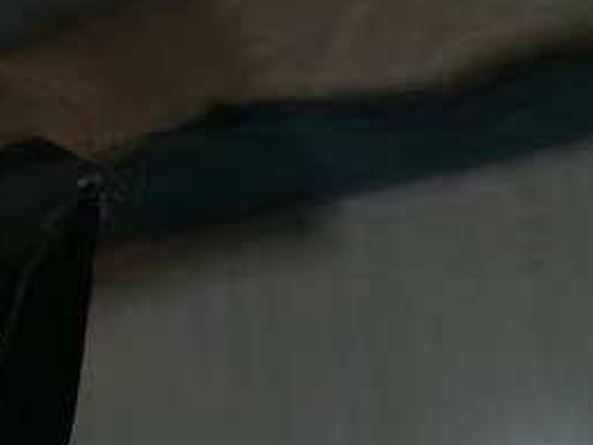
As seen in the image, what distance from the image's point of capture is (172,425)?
88.0 centimetres

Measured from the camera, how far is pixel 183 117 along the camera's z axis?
694 mm

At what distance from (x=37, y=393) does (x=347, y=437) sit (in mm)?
752

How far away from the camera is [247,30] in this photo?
0.61 metres

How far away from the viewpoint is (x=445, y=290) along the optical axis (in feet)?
2.72

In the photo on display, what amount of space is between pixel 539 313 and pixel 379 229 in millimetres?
161

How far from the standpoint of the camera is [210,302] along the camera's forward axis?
903mm

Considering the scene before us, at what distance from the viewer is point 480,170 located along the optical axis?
0.86 meters

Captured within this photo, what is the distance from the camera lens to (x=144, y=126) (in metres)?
0.70

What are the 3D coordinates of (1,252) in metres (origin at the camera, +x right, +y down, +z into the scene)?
(-0.028, 0.003, 0.089)

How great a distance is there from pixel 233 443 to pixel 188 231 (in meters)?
0.20

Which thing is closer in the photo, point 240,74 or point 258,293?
point 240,74

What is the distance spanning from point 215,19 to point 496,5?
0.19 meters

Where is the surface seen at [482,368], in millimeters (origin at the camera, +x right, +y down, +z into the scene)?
(153, 118, 799)

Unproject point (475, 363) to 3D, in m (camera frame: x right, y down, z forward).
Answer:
(0.148, 0.115, 0.801)

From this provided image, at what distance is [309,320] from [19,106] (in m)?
0.34

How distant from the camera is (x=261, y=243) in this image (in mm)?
904

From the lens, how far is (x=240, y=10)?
58.8 cm

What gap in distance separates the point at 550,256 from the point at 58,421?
2.477 ft

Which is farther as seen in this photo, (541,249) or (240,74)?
(541,249)
